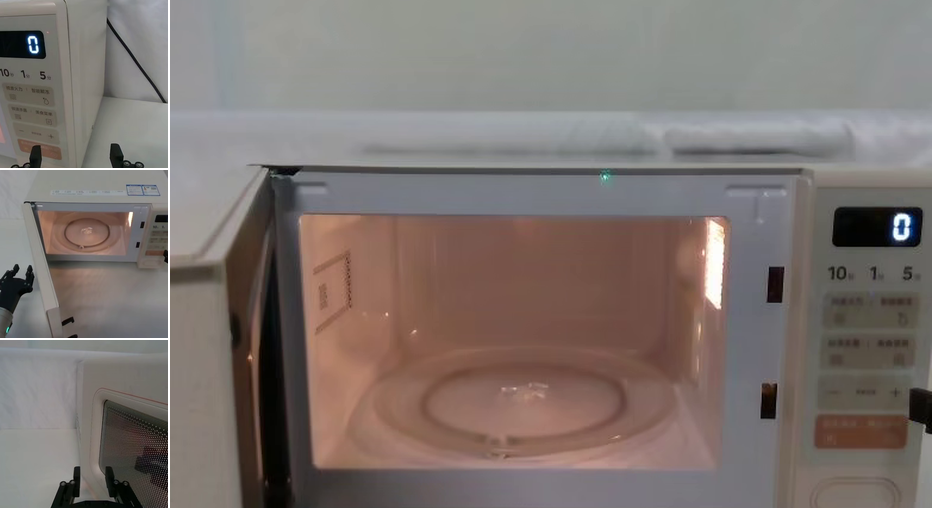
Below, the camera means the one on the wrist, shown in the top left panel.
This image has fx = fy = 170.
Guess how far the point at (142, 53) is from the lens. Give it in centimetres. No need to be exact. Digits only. 42
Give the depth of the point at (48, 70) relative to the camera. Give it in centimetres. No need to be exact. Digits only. 16
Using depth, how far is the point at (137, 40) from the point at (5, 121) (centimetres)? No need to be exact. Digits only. 33
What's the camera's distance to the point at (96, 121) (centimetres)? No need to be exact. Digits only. 40
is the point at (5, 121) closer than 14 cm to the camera no
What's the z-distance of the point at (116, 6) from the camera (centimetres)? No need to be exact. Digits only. 39
